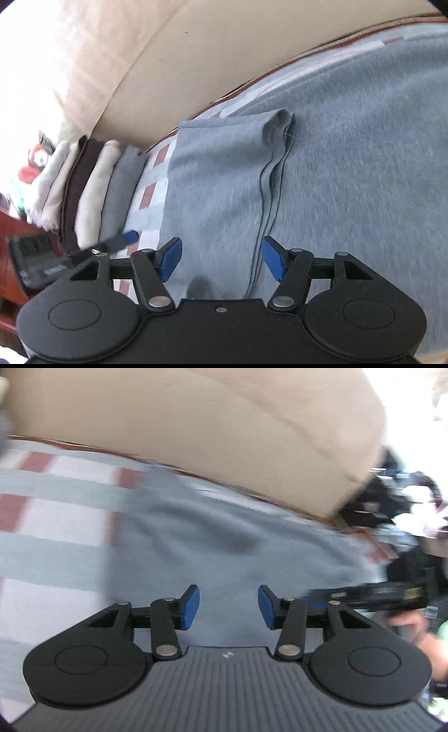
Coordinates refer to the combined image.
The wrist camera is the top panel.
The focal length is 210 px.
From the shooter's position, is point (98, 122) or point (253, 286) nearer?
point (253, 286)

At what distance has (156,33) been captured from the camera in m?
0.322

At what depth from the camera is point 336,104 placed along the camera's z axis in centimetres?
19.6

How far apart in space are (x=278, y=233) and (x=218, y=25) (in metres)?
0.365

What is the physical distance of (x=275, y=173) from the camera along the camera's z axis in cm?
22.6

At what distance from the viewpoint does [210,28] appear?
0.986 feet

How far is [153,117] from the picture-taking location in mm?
570

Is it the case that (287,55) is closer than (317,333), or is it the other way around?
(317,333)

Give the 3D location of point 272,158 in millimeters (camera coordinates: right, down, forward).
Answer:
(61, -38, 233)

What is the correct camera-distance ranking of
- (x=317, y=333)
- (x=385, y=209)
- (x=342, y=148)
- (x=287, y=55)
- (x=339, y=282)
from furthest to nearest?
(x=287, y=55)
(x=342, y=148)
(x=385, y=209)
(x=339, y=282)
(x=317, y=333)

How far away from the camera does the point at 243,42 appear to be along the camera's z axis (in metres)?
0.314

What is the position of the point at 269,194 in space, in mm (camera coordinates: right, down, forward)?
(53, 4, 217)

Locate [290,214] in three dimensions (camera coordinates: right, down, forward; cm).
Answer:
(6.8, 2.2, 19.3)

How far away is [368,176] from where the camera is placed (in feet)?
0.469

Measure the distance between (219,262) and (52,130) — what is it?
970mm

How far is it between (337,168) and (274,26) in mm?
285

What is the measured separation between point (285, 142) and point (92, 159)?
0.588 metres

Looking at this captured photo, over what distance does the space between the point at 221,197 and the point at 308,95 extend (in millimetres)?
178

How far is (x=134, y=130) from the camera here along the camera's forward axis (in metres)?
0.639

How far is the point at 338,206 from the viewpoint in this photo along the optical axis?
0.157 m

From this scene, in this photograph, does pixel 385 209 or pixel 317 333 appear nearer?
pixel 317 333

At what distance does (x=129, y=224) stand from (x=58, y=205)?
0.240 m

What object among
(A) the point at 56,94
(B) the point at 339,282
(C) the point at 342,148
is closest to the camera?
(B) the point at 339,282
